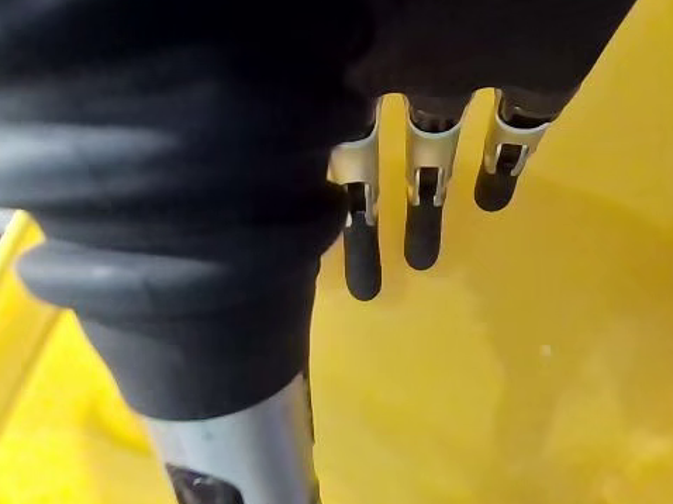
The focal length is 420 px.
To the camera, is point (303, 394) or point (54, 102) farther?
point (303, 394)

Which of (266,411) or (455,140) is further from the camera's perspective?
(455,140)

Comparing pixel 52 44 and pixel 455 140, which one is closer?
pixel 52 44

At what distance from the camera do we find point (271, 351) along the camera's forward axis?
0.061 metres

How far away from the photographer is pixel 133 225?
0.052 meters

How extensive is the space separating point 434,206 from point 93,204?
113 millimetres

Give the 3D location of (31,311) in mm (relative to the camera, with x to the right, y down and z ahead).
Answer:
(-80, 16, 116)

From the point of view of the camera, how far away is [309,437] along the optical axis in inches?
2.89

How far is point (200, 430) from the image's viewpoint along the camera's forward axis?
0.063 m

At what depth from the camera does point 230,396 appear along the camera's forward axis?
0.061 meters

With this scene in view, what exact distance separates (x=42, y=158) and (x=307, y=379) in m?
0.047

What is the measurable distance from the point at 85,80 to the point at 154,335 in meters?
0.030

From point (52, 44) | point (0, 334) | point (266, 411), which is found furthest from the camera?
point (0, 334)

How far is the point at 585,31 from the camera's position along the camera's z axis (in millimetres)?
65

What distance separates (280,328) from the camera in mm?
61

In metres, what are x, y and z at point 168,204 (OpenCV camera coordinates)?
(-0.019, -0.005, 0.051)

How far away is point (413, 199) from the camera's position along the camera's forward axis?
0.146 metres

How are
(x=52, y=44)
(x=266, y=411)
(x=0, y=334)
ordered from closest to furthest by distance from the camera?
1. (x=52, y=44)
2. (x=266, y=411)
3. (x=0, y=334)

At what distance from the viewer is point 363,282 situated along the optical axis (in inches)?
5.61

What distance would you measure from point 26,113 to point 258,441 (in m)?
0.052

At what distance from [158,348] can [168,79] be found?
3.3cm

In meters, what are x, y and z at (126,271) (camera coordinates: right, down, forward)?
(-0.025, 0.002, 0.053)

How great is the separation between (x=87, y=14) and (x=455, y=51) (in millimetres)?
48
